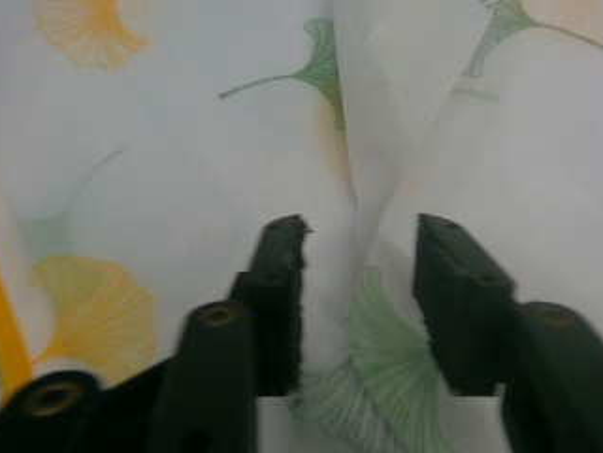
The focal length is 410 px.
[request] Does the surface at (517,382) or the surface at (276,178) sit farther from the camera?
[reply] The surface at (276,178)
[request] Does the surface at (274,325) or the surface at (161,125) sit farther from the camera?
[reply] The surface at (161,125)
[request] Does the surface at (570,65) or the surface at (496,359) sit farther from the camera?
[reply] The surface at (570,65)
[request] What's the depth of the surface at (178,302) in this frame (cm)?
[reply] 13.2 centimeters
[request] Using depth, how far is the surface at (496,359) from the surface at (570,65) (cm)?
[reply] 12.8 centimeters
